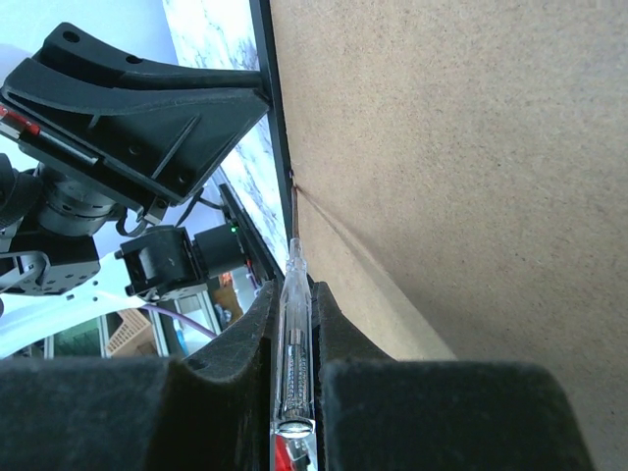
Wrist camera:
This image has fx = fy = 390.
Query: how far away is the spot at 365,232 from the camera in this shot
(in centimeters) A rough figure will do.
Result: 16 cm
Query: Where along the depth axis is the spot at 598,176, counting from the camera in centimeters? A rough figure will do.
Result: 6 cm
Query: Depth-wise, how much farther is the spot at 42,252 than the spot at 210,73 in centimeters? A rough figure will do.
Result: 8 cm
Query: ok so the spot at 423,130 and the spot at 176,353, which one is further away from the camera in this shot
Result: The spot at 176,353
